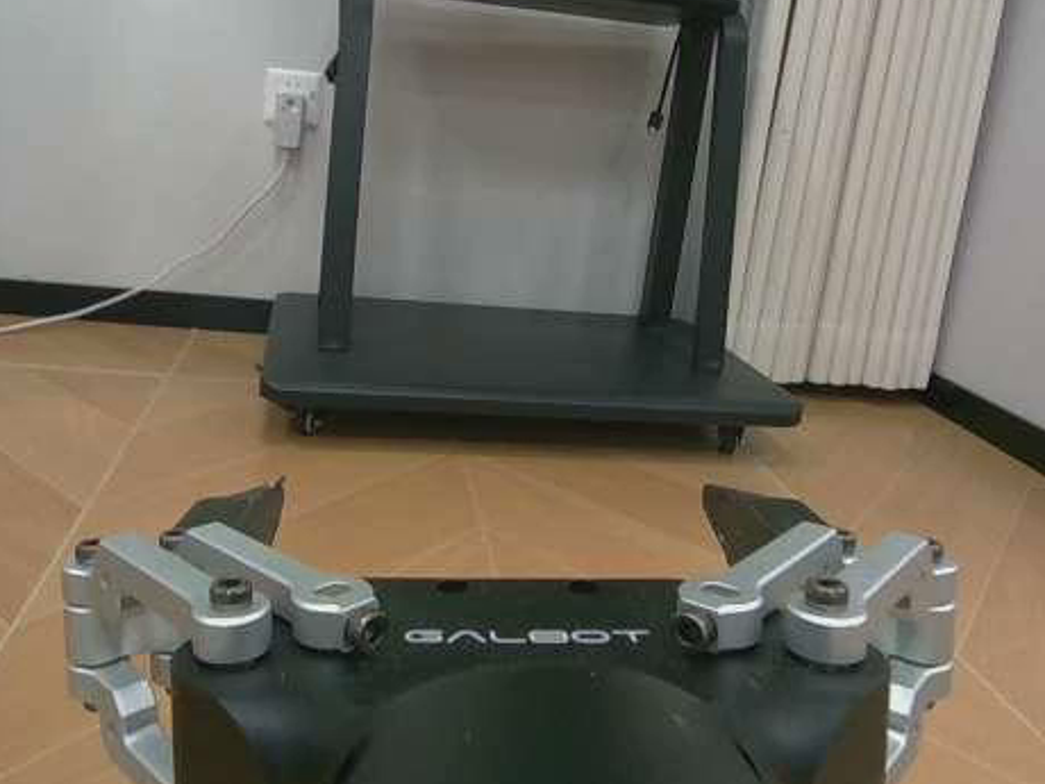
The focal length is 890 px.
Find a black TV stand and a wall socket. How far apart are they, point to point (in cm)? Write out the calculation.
Black TV stand: pixel (344, 353), depth ≈ 115.3 cm
Wall socket: pixel (289, 92), depth ≈ 138.8 cm
Difference in the image plane ≈ 41.1 cm
Depth difference = 138.8 - 115.3 = 23.5 cm
Straight-line distance = √(difference in the image plane² + depth difference²) = √(41.1² + 23.5²) = 47.3 cm
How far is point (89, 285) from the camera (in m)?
1.439
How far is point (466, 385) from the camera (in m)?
1.090
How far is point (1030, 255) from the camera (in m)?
1.292
